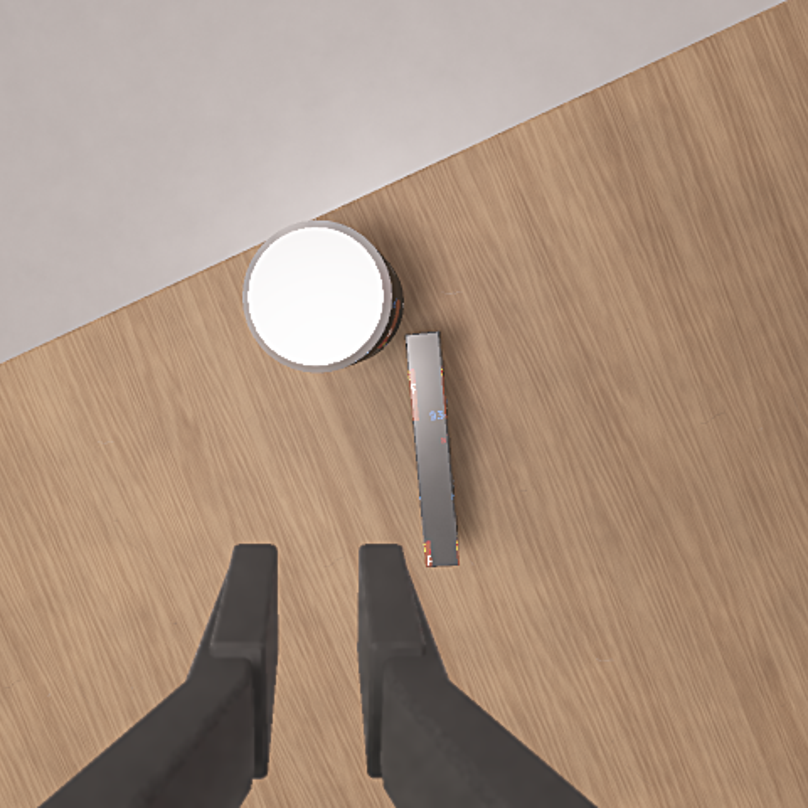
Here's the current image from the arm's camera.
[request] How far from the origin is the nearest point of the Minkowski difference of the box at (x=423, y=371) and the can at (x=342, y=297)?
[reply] 0.8cm
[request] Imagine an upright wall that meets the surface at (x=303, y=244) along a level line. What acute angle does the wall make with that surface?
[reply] 90°
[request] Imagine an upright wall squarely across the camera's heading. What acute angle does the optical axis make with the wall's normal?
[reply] 84°
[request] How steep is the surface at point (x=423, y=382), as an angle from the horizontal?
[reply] 0°
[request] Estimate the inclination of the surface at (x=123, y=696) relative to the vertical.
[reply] 90°
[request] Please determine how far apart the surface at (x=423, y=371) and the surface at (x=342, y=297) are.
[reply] 6.8cm
